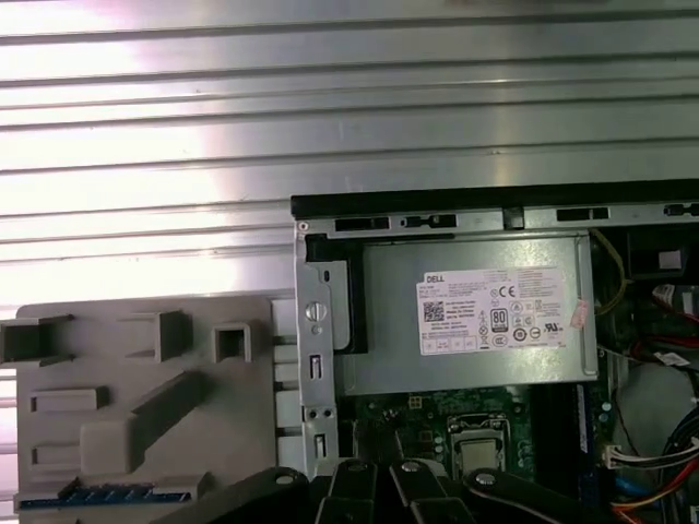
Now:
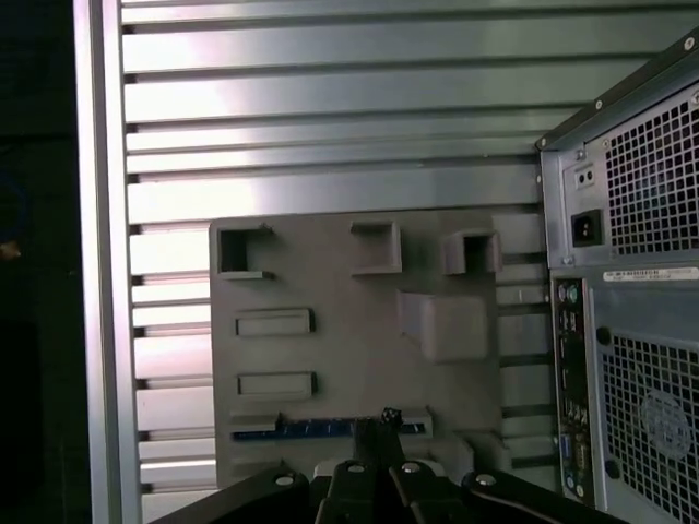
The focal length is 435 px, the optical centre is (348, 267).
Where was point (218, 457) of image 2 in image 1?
[18, 521]
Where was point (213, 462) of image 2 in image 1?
[17, 522]
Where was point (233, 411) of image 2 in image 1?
[34, 477]
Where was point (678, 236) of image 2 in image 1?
hidden
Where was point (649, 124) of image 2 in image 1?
hidden
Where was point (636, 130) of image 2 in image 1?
hidden
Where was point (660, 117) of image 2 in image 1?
hidden
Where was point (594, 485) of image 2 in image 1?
out of view
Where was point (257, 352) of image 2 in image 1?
[55, 424]
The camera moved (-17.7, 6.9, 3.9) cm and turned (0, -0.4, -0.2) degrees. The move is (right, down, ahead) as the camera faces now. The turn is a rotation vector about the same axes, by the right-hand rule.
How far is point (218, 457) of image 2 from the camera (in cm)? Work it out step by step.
Same point in image 1: (18, 521)
Lens distortion: small
Corrected for the turn = (18, 521) rotated by (0, 0.4, 0.2) degrees = (22, 519)
Disparity in x = 22 - 218 = -196 px
Pixels from centre = 22 - 348 = -326 px
Depth = (focal length * move right - pixels from centre * move ahead) / disparity = (435 * (-17.7) - (-326) * 3.9) / (-196) = (-7699.5 - (-1271.4)) / (-196) = -6428.1 / (-196) = 32.8 cm
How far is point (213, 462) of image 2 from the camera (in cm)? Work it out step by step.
Same point in image 1: (17, 522)
Lens distortion: small
Corrected for the turn = (17, 522) rotated by (0, 0.4, 0.2) degrees = (21, 520)
Disparity in x = 21 - 213 = -192 px
Pixels from centre = 21 - 348 = -327 px
Depth = (focal length * move right - pixels from centre * move ahead) / disparity = (435 * (-17.7) - (-327) * 3.9) / (-192) = (-7699.5 - (-1275.3)) / (-192) = -6424.2 / (-192) = 33.5 cm
